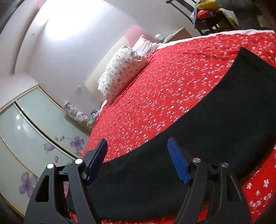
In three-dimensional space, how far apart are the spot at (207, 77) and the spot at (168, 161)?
I get 23.3 centimetres.
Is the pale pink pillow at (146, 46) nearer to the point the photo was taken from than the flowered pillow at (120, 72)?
no
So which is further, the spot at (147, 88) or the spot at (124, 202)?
The spot at (147, 88) sits farther back.
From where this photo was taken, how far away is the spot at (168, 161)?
Roughly 17.6 centimetres from the viewpoint.
